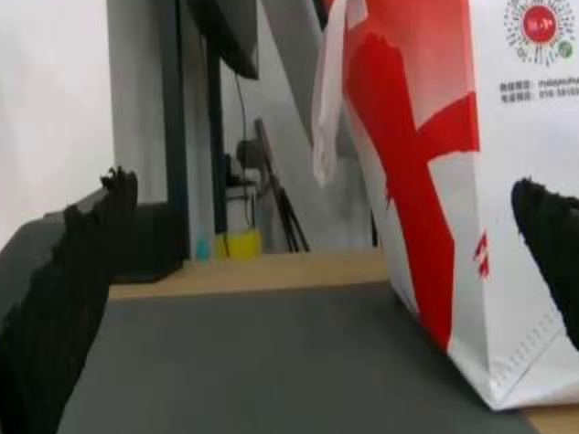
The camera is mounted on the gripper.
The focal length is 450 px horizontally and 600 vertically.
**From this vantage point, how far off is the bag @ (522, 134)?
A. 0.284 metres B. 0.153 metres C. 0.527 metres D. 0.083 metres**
A. 0.284 metres

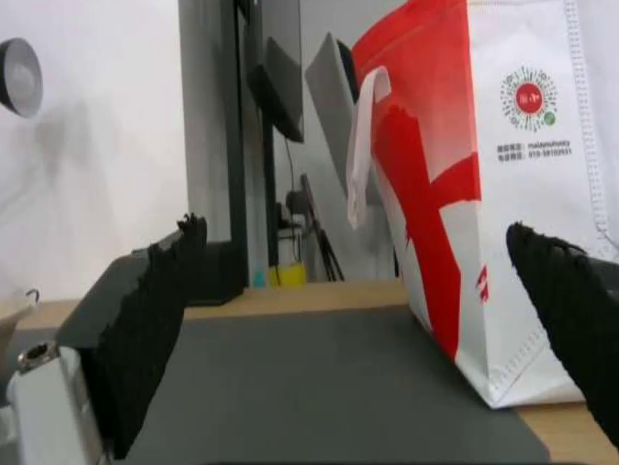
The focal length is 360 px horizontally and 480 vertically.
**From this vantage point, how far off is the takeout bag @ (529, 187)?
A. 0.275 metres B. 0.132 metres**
A. 0.275 metres

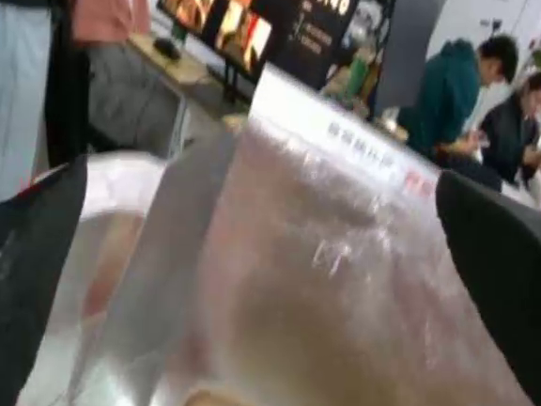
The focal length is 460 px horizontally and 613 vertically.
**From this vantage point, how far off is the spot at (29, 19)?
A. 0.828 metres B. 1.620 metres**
A. 0.828 metres

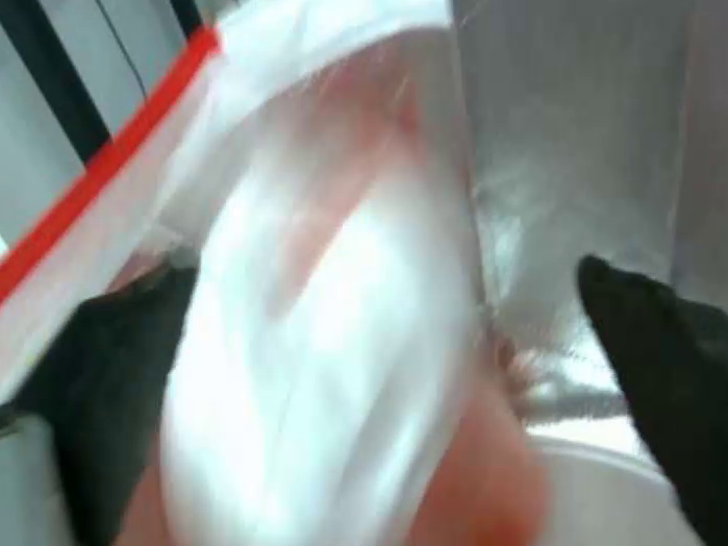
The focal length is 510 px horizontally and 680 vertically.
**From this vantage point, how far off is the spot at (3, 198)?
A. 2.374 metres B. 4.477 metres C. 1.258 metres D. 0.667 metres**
D. 0.667 metres

